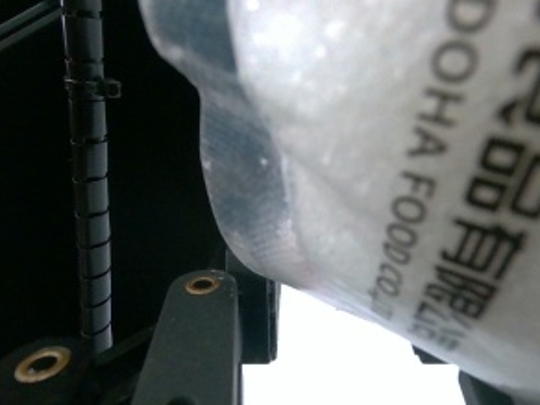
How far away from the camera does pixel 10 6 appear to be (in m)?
0.814

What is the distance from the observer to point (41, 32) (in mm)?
764

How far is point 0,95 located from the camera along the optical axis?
782 mm

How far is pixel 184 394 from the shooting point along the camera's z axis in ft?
0.201

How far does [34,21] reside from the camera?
793mm

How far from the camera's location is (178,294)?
0.082 metres

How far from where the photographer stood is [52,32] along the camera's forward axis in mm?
768

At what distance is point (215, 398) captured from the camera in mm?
60

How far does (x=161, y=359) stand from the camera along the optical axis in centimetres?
6.7
